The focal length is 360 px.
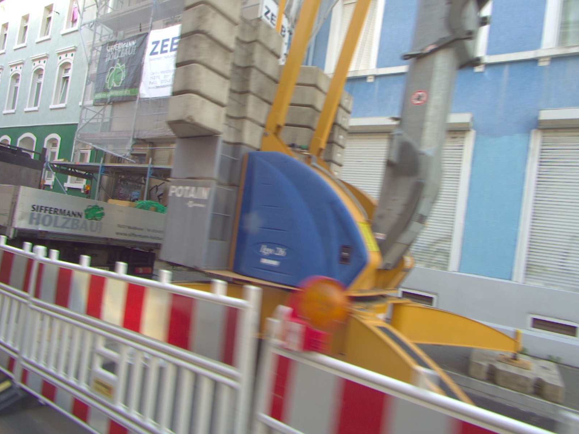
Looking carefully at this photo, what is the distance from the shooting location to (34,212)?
4.70 m

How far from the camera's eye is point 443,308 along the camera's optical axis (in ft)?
21.8

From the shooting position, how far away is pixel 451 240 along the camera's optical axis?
6.74 metres

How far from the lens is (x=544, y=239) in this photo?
19.6ft

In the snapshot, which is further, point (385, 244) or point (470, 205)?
point (470, 205)

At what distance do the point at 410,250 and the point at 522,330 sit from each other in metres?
3.60

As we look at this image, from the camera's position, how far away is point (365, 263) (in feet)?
10.3

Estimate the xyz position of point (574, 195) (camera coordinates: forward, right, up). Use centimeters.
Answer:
(585, 470, 34)

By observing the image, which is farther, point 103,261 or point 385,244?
point 103,261

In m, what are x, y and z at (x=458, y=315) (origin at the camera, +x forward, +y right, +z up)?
(6.48, 3.11, -1.75)

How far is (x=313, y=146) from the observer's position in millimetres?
5068

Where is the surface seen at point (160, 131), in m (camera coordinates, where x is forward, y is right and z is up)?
(11.47, -4.09, 2.62)

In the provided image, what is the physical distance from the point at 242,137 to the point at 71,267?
481cm

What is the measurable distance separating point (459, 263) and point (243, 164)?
475cm

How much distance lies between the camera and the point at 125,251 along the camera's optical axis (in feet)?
21.5

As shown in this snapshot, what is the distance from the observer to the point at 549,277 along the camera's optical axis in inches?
233

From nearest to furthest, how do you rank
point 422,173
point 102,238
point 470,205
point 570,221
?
point 422,173, point 102,238, point 570,221, point 470,205

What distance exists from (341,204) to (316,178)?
0.37 metres

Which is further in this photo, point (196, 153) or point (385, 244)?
point (196, 153)

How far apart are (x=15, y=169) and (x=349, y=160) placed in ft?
27.4

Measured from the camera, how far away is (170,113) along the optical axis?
3610 mm

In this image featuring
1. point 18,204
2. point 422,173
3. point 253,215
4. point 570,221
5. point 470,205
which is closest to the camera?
point 422,173

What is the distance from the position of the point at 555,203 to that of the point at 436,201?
3682 millimetres
